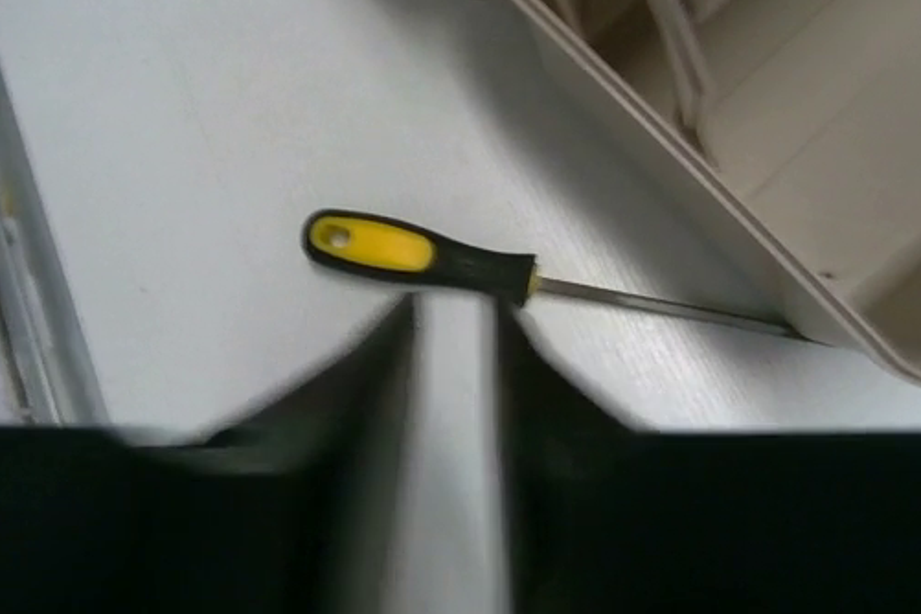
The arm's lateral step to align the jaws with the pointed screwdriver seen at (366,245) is 47mm to the left.
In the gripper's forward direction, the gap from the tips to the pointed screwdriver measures 115mm.
